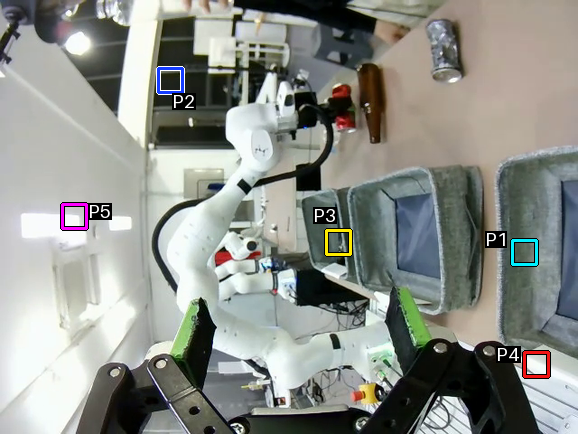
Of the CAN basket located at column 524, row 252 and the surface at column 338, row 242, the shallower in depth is the CAN basket located at column 524, row 252.
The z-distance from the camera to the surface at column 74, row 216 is 8.2 ft.
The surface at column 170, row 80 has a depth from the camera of 17.8 ft.
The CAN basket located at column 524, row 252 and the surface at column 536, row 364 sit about 0.4 ft from each other.
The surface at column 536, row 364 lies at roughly 0.8 ft from the camera.
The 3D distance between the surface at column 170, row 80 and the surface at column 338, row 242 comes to 18.7 ft.
